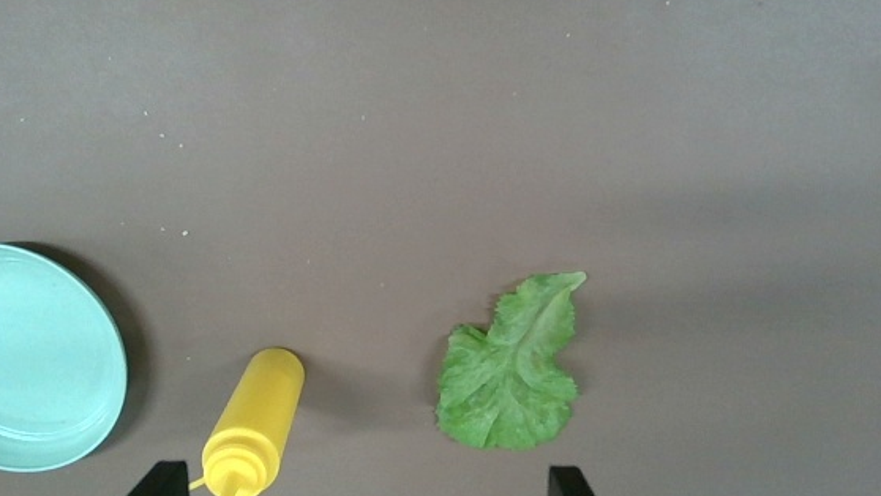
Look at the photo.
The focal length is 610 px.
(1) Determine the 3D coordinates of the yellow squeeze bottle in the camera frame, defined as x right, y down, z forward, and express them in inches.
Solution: -3.9, 4.5, 14.0
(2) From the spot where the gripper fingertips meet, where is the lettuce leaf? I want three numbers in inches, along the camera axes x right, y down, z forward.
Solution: 3.4, 2.2, 13.2
